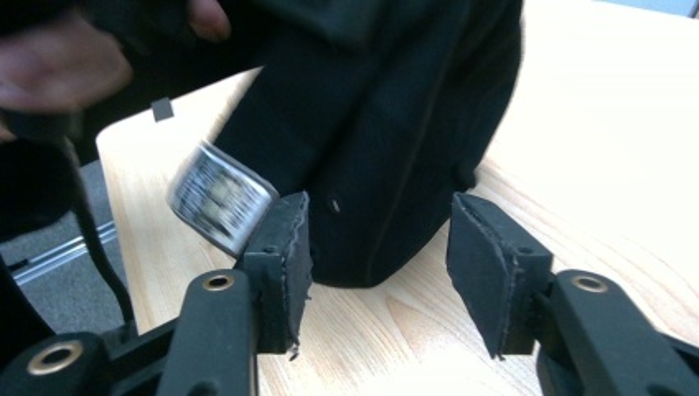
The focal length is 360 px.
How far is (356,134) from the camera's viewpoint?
12.4 cm

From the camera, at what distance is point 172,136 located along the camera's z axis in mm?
360

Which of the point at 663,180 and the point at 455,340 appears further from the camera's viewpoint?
the point at 663,180

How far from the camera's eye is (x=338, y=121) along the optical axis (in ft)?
0.39

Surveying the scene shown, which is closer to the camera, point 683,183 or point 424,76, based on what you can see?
point 424,76

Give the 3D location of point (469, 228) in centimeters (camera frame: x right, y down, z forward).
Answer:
(2.9, 0.7, 8.5)

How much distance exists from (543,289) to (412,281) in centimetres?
14.2

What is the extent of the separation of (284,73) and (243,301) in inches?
3.04

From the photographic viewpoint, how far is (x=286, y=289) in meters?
0.07

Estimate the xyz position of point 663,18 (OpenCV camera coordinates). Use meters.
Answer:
(0.351, -0.199, 0.398)

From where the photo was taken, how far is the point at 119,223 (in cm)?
27.8

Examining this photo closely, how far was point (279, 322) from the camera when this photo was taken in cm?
7.5

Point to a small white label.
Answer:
[221,197]

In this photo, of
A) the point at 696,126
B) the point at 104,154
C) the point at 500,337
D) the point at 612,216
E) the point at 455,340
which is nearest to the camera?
the point at 500,337

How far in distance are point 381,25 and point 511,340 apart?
7.8cm

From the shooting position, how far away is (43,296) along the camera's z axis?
3.644 ft

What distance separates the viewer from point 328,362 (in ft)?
0.59

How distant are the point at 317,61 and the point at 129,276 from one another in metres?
0.21
